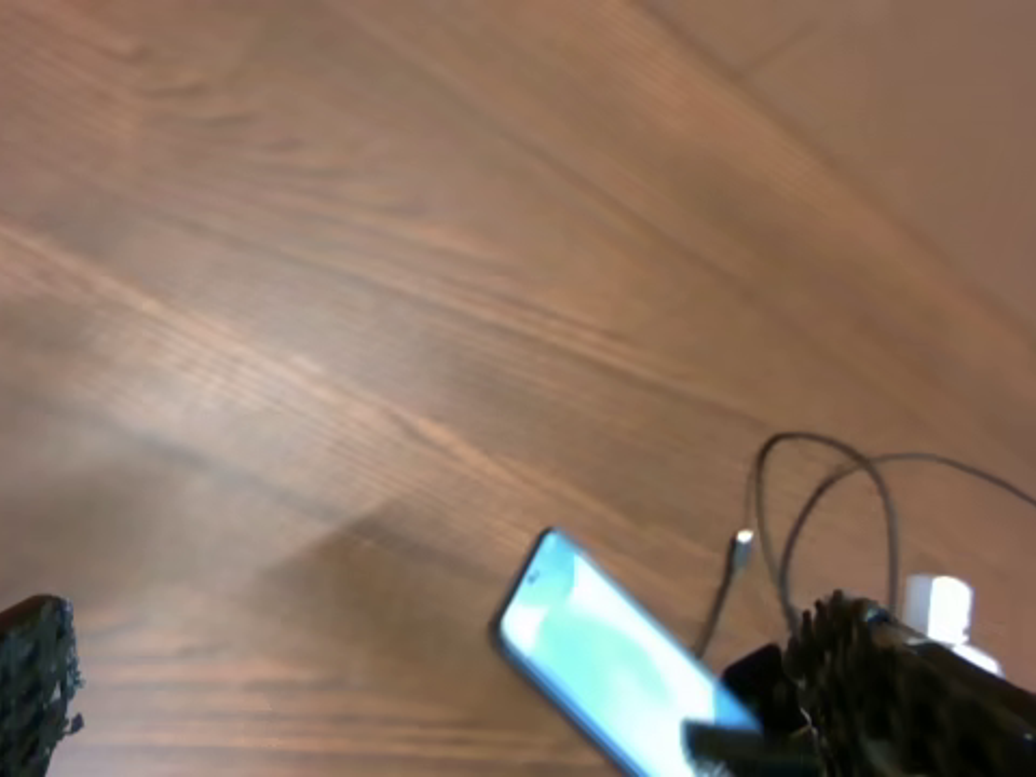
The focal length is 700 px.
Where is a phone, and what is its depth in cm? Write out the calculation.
Location: (579, 637)
Endpoints: (517, 578), (683, 739)
Size in the image = sqrt((683 - 517)^2 + (739 - 578)^2) = 231 px
True size ≈ 8.7 cm
Depth = focal length * true size / size in the image = 700 * 8.7 / 231 = 26.4 cm
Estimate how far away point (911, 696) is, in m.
0.069
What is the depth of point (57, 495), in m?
0.352
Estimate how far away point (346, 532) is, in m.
0.416
